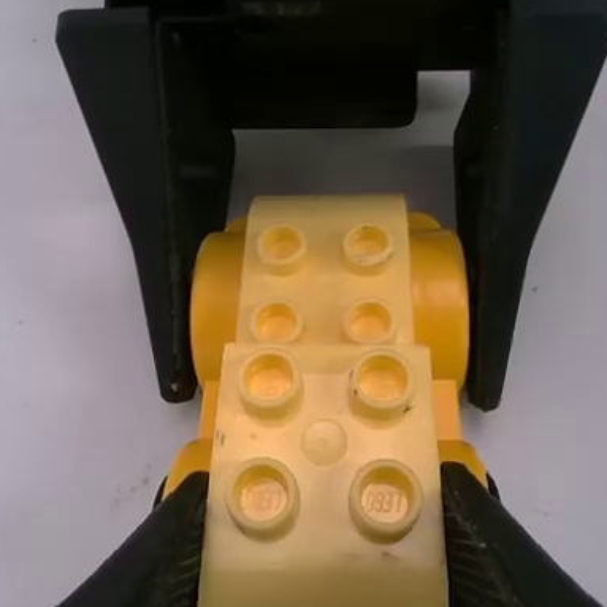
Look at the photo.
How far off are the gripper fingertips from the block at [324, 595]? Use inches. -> 0.7
